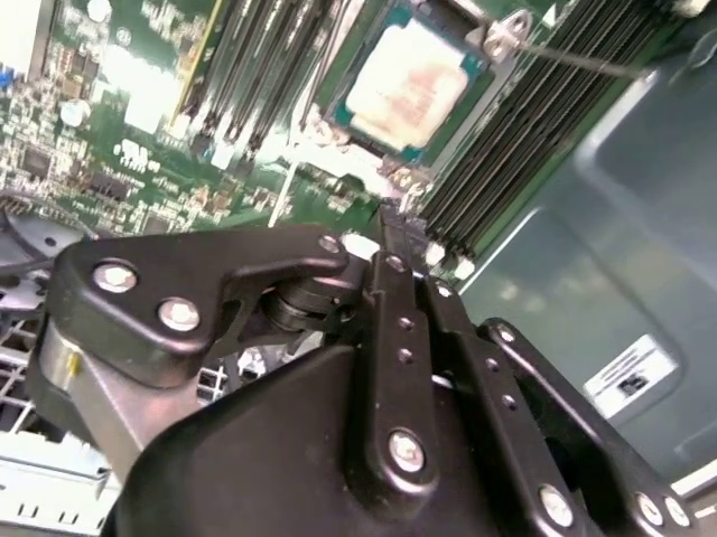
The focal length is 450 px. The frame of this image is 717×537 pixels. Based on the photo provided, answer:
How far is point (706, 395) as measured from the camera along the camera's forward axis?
5.18 inches

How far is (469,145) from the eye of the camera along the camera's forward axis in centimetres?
21.6

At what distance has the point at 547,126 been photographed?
0.21 metres

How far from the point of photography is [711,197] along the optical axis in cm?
15.5

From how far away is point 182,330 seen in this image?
6.7 centimetres

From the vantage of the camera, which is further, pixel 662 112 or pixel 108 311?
pixel 662 112

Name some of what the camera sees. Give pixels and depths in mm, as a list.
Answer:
- cpu [413, 83]: 190 mm

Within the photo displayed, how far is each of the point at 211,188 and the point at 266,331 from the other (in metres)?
0.14

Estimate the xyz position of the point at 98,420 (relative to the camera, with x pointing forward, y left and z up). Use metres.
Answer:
(0.068, 0.040, -0.024)

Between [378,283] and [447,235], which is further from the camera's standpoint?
[447,235]

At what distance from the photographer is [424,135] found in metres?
0.20

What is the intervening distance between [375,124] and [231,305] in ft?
0.43

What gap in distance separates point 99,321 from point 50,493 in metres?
0.22

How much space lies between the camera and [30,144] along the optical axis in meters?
0.20

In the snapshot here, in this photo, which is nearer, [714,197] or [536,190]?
[714,197]

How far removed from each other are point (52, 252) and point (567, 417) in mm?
263

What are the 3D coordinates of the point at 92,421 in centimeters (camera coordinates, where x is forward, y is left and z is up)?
(6.9, 4.2, -2.4)

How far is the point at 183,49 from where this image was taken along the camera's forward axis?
0.18m
